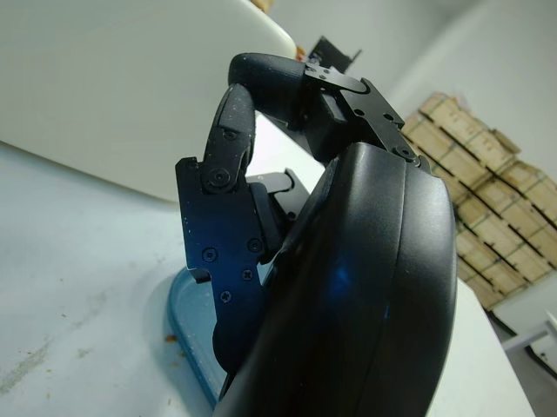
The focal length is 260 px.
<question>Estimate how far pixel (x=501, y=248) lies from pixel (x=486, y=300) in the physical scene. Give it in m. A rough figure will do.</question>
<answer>about 0.58 m</answer>
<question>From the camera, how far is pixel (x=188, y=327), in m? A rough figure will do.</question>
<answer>about 0.17 m</answer>
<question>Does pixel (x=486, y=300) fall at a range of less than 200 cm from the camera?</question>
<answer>no</answer>
